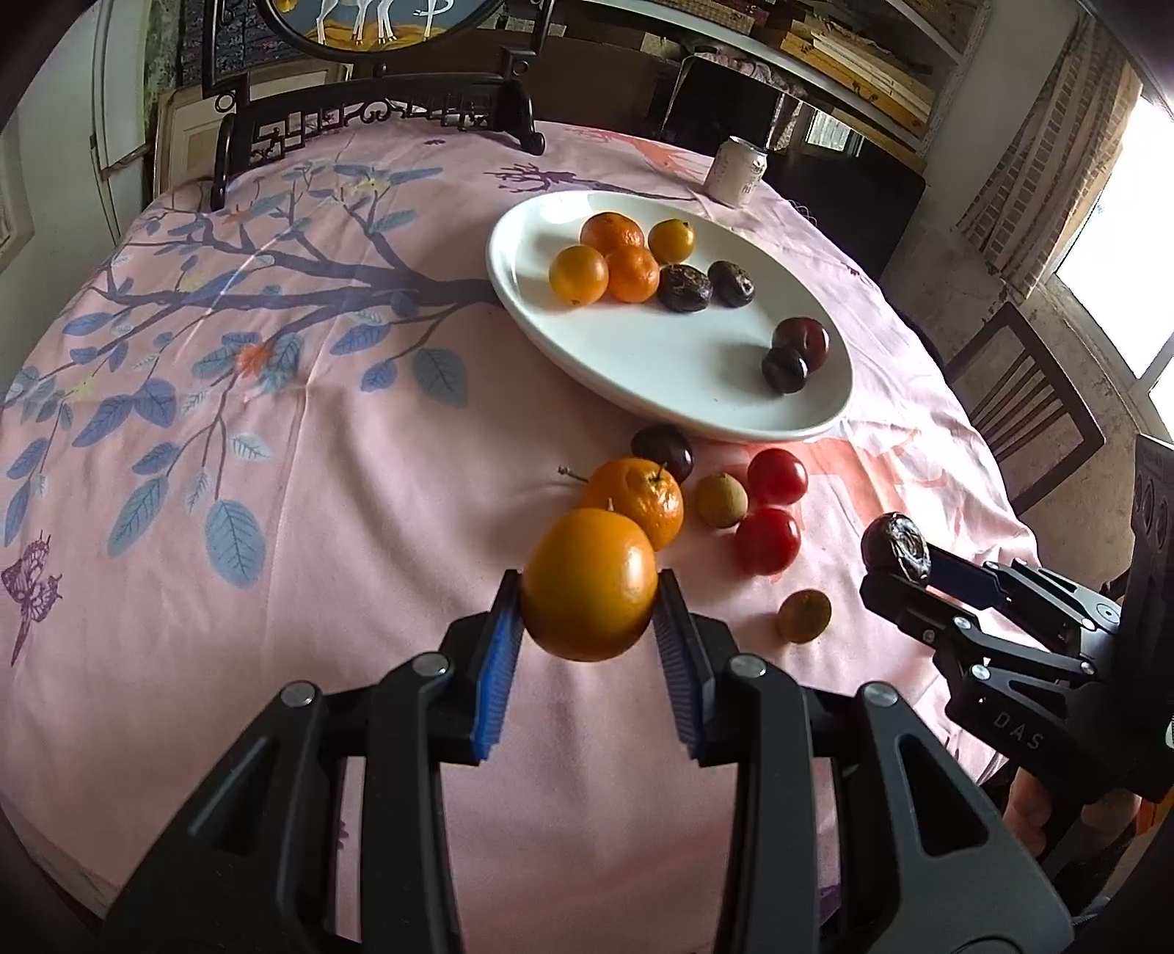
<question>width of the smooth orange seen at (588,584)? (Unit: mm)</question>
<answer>33 mm</answer>
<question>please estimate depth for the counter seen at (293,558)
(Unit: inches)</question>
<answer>5.7 in</answer>
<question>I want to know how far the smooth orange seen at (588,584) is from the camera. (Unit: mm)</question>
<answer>100 mm</answer>
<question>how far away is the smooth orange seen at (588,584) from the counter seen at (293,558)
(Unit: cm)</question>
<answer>12.3 cm</answer>
